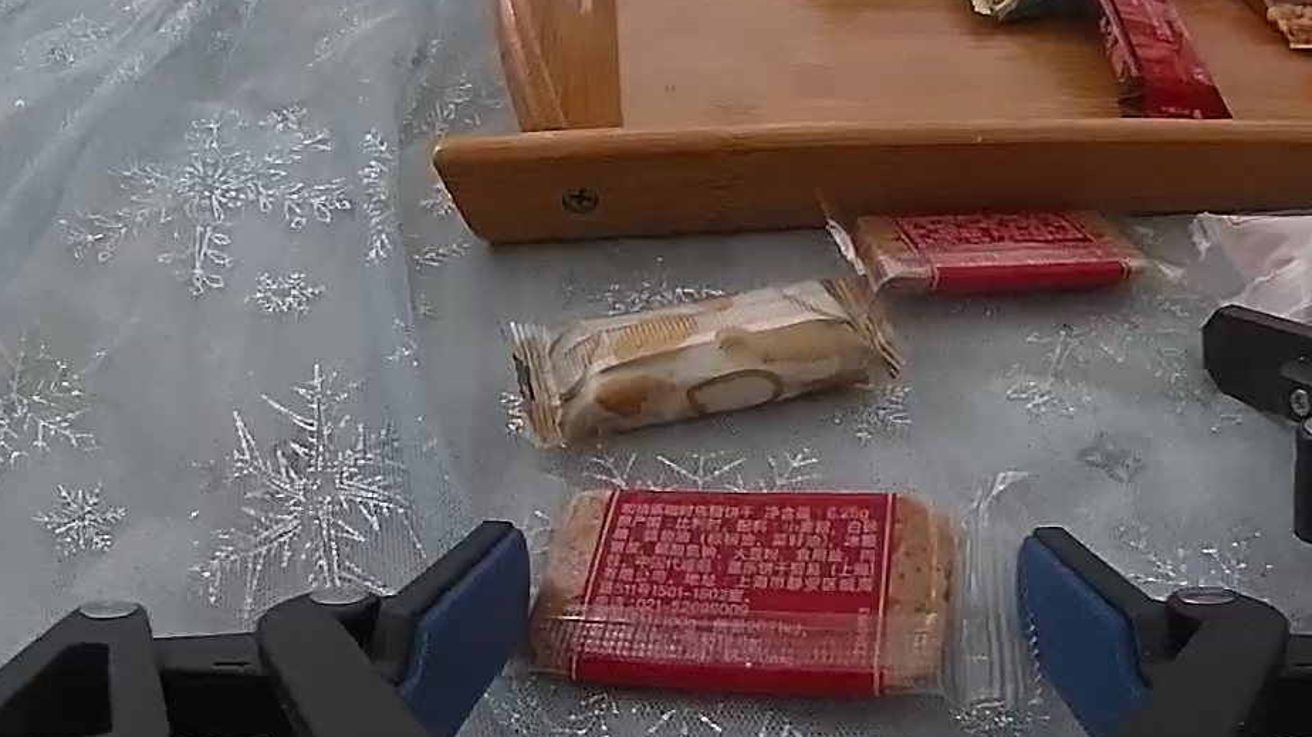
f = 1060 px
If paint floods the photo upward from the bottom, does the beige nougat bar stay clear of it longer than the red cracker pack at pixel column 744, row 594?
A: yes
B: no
A
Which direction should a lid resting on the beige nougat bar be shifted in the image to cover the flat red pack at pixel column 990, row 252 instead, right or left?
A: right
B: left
A
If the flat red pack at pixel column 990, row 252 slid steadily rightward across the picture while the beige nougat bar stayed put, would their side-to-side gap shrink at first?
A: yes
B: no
B
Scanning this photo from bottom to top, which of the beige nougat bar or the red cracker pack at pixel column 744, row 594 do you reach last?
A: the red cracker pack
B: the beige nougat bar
B
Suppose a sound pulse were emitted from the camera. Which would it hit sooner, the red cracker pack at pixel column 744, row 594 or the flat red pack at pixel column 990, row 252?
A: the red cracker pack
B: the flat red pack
A
